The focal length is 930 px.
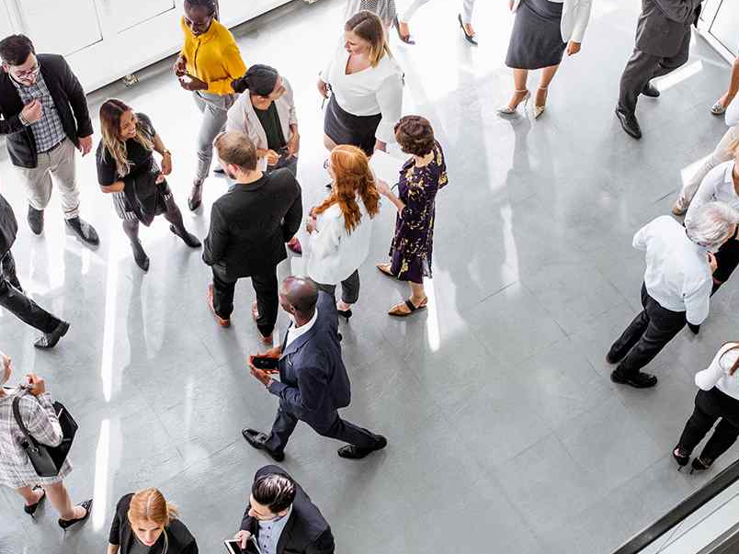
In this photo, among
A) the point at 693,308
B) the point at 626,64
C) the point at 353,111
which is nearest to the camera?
the point at 693,308

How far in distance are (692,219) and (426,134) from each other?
1.55 meters

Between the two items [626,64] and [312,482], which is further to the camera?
[626,64]

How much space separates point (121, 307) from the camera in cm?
651

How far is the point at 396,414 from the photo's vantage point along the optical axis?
6.03 meters

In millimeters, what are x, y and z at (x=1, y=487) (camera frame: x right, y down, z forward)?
(-2297, 1313, 5686)

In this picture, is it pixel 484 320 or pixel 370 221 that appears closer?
pixel 370 221

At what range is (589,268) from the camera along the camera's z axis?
678cm

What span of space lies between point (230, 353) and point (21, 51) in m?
2.31

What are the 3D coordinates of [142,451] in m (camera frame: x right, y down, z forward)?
(-1.44, 1.11, 5.84)

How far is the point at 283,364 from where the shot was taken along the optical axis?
4907mm

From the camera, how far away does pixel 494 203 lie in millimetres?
7135

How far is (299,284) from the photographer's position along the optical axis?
466 centimetres

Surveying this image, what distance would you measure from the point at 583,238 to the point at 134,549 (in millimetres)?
4078

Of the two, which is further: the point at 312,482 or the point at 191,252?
the point at 191,252

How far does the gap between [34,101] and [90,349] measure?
1.69 m

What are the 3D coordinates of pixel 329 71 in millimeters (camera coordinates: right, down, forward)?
(-270, -1379, 6255)

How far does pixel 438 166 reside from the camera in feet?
18.4

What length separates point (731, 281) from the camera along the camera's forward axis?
22.1 ft

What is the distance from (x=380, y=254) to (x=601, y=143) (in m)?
2.13

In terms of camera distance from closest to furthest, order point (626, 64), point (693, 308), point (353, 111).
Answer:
point (693, 308) → point (353, 111) → point (626, 64)

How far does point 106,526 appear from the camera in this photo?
18.1 ft

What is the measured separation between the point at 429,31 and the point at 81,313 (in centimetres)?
400
